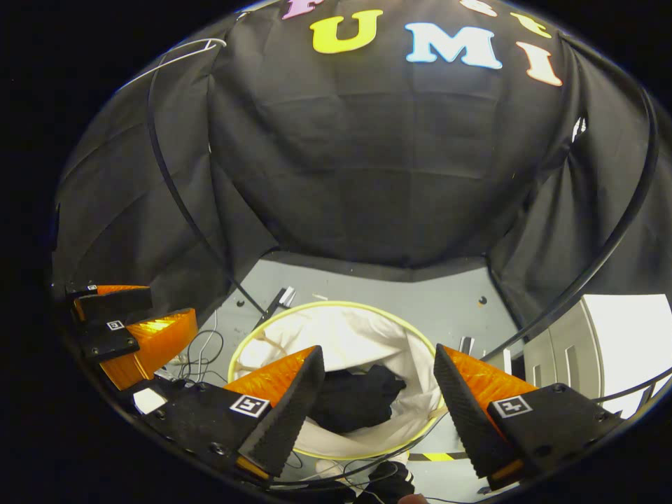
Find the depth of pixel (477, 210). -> The camera is 0.763 m from pixel (477, 210).
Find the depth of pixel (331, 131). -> The camera is 0.686 m from pixel (331, 131).
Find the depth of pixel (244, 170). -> The camera is 0.853 m from pixel (244, 170).
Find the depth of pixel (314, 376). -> The camera is 0.121 m from pixel (314, 376).
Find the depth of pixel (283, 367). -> The camera is 0.111 m from pixel (283, 367).
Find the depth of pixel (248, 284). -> The camera is 1.024 m from pixel (248, 284).
